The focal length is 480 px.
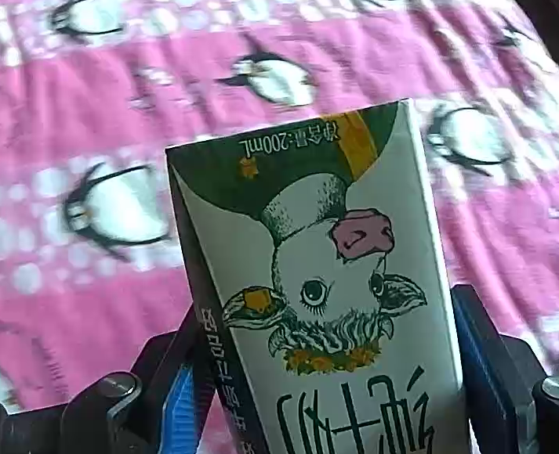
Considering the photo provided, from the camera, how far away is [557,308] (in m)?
0.22

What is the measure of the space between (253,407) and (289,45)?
0.771 ft

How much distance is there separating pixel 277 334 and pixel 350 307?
14mm

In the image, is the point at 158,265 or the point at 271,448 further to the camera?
the point at 158,265

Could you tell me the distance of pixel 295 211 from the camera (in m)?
0.09

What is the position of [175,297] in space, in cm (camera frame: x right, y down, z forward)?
(-4.6, 3.1, 21.0)

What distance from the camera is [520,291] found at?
22.4 centimetres

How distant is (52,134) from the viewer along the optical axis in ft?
0.77

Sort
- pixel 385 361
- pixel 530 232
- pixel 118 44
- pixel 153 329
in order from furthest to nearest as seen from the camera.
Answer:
pixel 118 44 → pixel 530 232 → pixel 153 329 → pixel 385 361

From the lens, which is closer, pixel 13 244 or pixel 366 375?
pixel 366 375

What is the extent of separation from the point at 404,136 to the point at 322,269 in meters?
0.03

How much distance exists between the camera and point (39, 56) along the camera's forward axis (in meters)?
0.25

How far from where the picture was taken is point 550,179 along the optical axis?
0.826 ft

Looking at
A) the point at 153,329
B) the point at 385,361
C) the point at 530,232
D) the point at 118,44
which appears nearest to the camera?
the point at 385,361

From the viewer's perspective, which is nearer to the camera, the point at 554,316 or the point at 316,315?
the point at 316,315

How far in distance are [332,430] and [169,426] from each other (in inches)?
1.19

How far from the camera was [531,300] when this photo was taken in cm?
22.2

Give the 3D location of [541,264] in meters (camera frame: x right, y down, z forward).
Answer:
(0.138, 0.023, 0.230)

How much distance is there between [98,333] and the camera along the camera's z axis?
20.0 centimetres

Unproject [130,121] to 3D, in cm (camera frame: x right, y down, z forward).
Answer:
(-7.9, -5.4, 24.3)

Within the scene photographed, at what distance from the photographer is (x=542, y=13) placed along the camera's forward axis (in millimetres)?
1137

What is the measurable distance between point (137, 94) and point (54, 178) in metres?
0.07

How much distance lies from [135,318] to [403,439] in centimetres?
14.7
